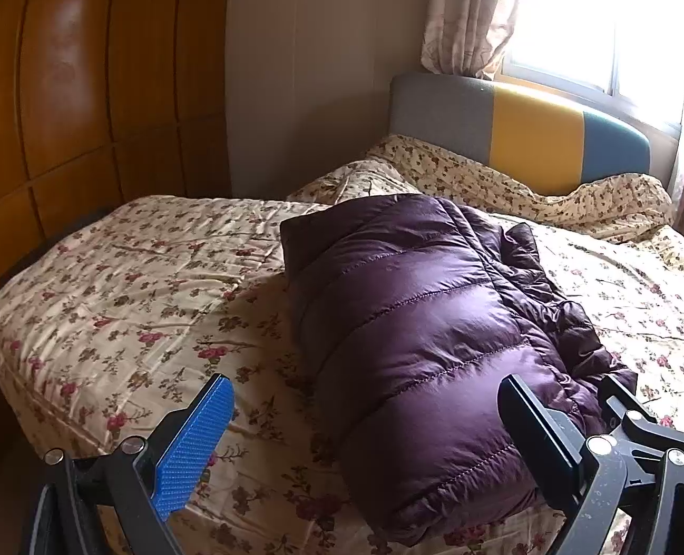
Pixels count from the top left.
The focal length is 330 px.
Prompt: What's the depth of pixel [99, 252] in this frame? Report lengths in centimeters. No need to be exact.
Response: Maybe 49cm.

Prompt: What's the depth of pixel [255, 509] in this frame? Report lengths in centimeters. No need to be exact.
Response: Maybe 17cm.

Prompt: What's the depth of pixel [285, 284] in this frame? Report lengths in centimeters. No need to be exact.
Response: Maybe 40cm.

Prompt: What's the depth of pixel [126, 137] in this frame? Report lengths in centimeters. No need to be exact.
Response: Maybe 95cm.

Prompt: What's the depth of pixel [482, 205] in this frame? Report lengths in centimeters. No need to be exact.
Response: Maybe 105cm.

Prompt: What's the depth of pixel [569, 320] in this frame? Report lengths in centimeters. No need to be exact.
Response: Maybe 21cm.

